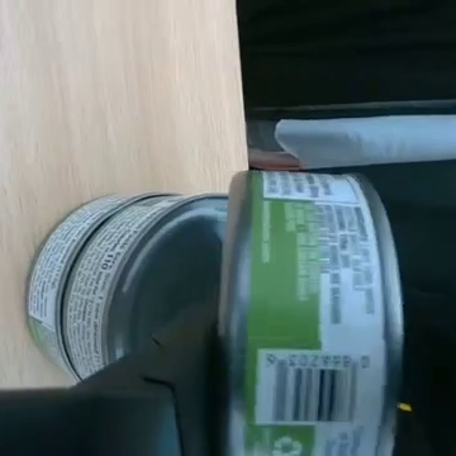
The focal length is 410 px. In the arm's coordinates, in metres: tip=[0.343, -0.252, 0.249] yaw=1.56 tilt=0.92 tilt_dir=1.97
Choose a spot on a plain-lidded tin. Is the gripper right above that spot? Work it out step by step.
Plain-lidded tin: at (312, 302)
Spot straight below the gripper: (103, 267)
Gap right in the picture ≈ -0.024 m (measured in the arm's xy plane; from this camera angle, the point appears right of the landing spot)
Gap up in the picture ≈ 0.007 m (measured in the arm's xy plane; from this camera angle, the point appears below the landing spot)
Picture right, in the arm's axes = (cos(yaw), sin(yaw)) = (cos(1.56), sin(1.56)) = (0.011, 1.000)
Picture up, in the arm's axes = (-sin(yaw), cos(yaw)) = (-1.000, 0.011)
Move = gap right * picture right + gap up * picture up = -0.024 * (0.011, 1.000) + 0.007 * (-1.000, 0.011) = (-0.007, -0.024) m
New position = tip + move = (0.343, -0.252) + (-0.007, -0.024) = (0.336, -0.276) m
Length of the move = sqrt((-0.007)^2 + (-0.024)^2) = 0.025 m
Lined up (within 0.02 m)? 0.025 >= 0.02, so no
